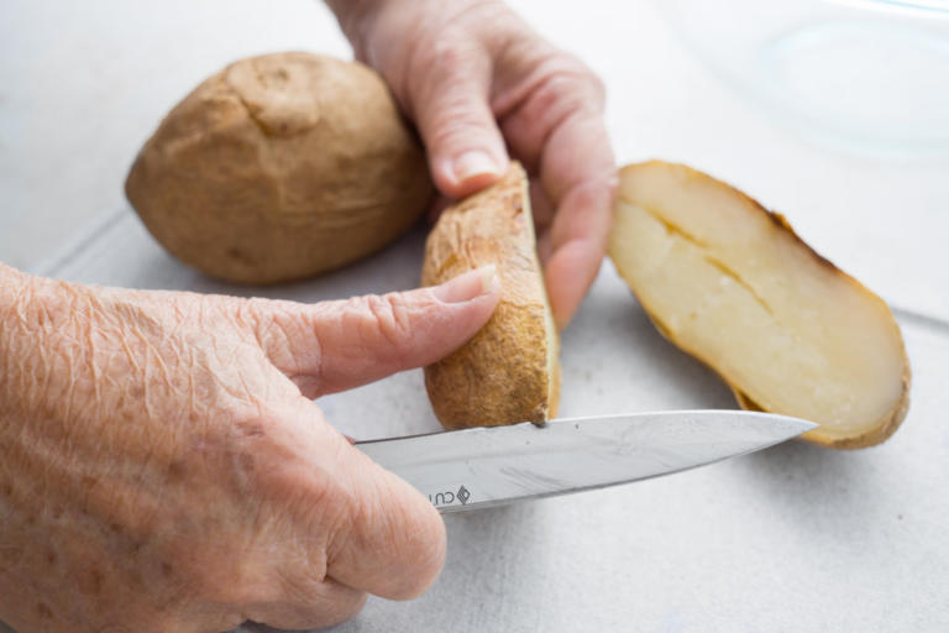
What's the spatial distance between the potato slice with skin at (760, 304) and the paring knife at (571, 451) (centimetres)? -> The distance from the potato slice with skin at (760, 304) to the paring knife at (571, 451) is 8.9 cm.
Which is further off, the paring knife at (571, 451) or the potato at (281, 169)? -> Between the paring knife at (571, 451) and the potato at (281, 169), the one lying at greater depth is the potato.
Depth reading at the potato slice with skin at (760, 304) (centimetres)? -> The distance from the camera to the potato slice with skin at (760, 304) is 35.8 cm.
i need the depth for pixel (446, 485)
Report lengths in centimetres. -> The estimated depth of pixel (446, 485) from the camera is 30.6 cm.
